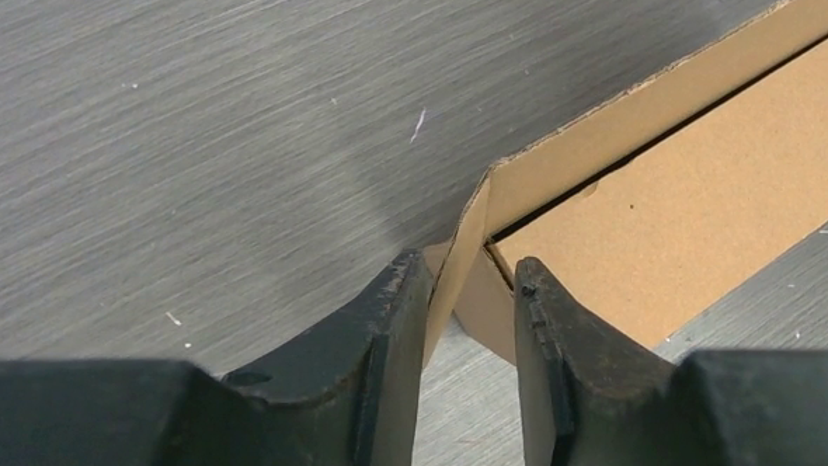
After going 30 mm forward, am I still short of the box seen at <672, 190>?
yes
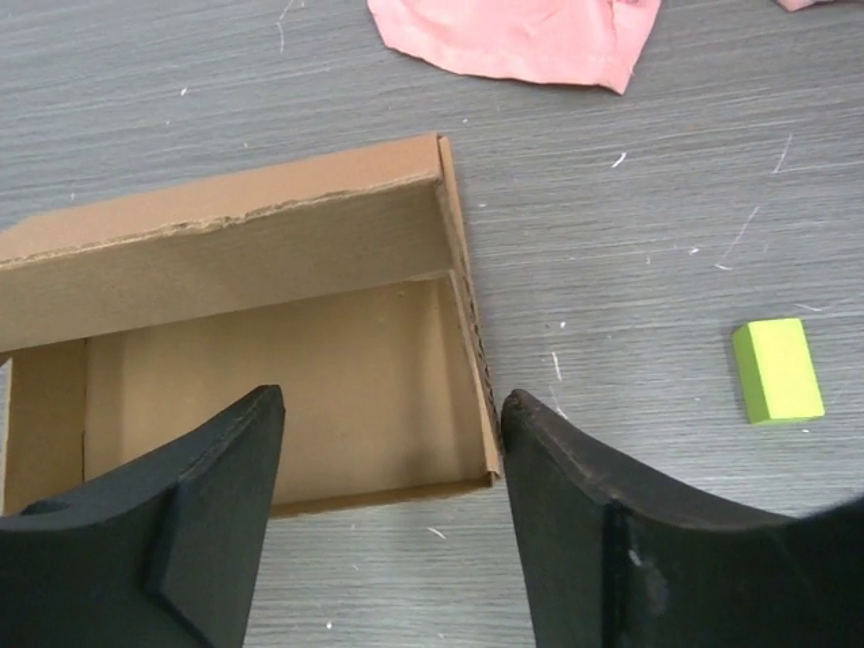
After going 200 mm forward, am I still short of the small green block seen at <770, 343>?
no
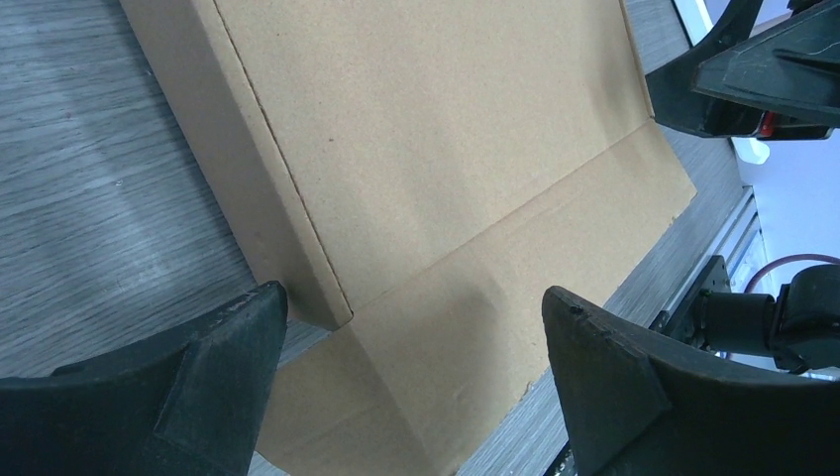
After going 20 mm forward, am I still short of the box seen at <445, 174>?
yes
